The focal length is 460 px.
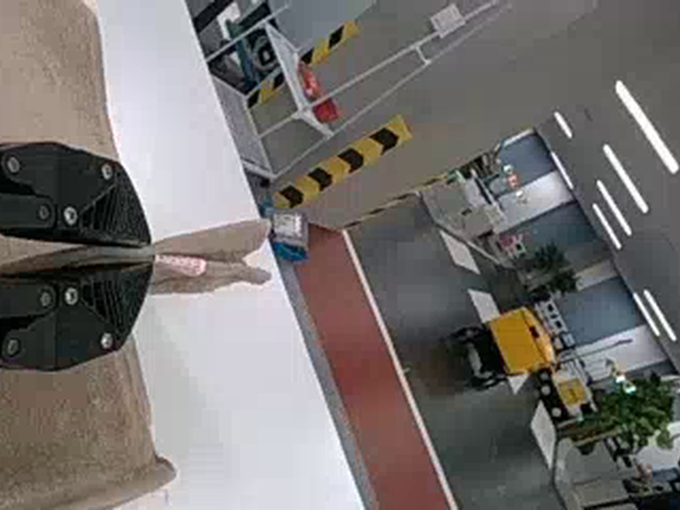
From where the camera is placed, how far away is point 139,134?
42.4 cm

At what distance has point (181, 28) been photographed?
1.944 ft

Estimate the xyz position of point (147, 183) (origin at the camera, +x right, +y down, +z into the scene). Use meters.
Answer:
(-0.174, -0.064, 0.404)

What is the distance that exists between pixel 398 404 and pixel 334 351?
2.221ft

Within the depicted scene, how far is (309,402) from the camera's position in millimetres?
462

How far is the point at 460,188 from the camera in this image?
7.006m

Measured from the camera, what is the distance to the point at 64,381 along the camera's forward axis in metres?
0.260

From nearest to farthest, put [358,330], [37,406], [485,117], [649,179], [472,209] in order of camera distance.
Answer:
[37,406] < [485,117] < [358,330] < [649,179] < [472,209]

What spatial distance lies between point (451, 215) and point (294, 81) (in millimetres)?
5367

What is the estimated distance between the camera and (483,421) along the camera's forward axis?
4241 mm

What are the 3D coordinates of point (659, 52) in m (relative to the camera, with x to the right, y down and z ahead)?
(1.589, -1.014, 2.399)

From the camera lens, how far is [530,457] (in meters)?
5.110

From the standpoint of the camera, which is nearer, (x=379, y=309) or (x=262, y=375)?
(x=262, y=375)

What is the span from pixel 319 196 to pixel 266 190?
292 millimetres

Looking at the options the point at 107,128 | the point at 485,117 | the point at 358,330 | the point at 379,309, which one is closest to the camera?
the point at 107,128

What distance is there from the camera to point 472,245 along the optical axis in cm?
930.0

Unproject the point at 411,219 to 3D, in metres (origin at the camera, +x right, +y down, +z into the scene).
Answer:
(0.832, -0.417, 5.552)

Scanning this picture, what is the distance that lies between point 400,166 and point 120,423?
238.1 cm

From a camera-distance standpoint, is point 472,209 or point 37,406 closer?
point 37,406

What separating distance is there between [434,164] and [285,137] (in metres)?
0.869

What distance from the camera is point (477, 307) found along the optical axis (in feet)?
21.928

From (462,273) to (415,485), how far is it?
15.155 feet

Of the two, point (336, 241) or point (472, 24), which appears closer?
point (472, 24)
